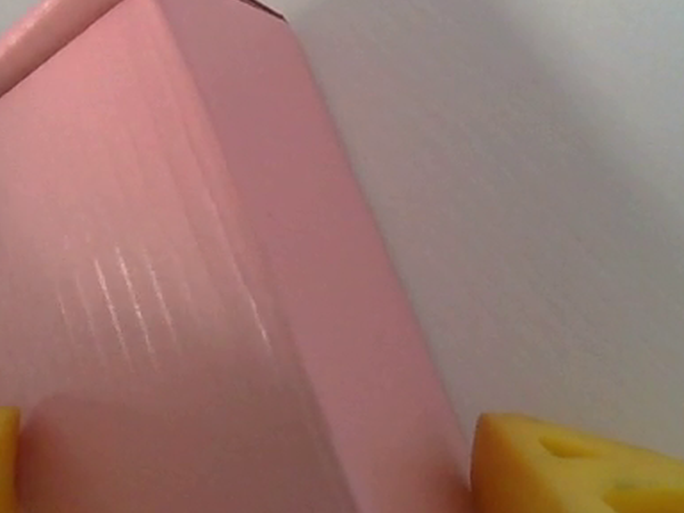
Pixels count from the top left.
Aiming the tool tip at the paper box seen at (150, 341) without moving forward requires 1 centimetre to the left and 2 centimetres up.
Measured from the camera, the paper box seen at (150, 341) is 8 centimetres away.
